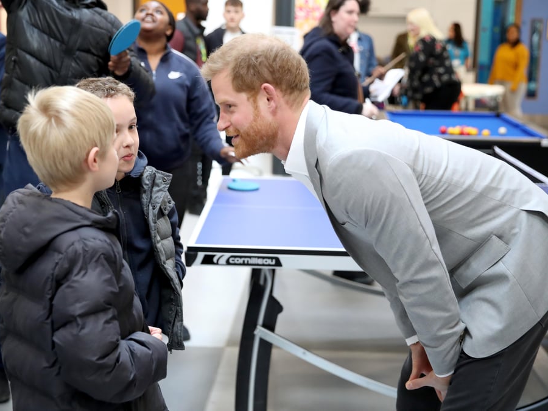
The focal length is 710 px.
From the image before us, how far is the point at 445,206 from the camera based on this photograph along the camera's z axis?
1.64 m

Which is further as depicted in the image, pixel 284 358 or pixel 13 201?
pixel 284 358

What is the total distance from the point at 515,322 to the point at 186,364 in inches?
80.4

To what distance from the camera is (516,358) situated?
5.65 ft

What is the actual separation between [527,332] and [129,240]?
1.06 m

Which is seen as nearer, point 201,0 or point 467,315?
point 467,315

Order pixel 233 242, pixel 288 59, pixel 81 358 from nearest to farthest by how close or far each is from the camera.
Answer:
pixel 81 358
pixel 288 59
pixel 233 242

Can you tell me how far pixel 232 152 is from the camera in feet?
10.2

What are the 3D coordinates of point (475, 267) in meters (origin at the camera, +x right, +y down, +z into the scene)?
(0.48, 0.15, 1.68)

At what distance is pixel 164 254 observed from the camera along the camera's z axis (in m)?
1.96

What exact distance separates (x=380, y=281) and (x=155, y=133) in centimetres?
194

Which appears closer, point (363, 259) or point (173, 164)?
point (363, 259)

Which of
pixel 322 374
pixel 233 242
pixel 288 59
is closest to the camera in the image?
pixel 288 59

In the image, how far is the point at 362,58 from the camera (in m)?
6.72

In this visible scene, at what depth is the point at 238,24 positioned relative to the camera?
262 inches

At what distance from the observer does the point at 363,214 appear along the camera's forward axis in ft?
5.00

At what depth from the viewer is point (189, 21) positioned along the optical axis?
592 cm

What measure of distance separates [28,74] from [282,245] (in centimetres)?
116

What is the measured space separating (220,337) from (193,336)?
137 mm

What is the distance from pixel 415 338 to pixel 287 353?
183 centimetres

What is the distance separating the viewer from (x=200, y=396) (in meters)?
3.09

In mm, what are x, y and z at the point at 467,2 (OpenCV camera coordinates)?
(3173, -3328, 11653)

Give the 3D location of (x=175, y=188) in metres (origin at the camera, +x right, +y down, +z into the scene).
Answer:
(-0.49, -0.08, 3.55)
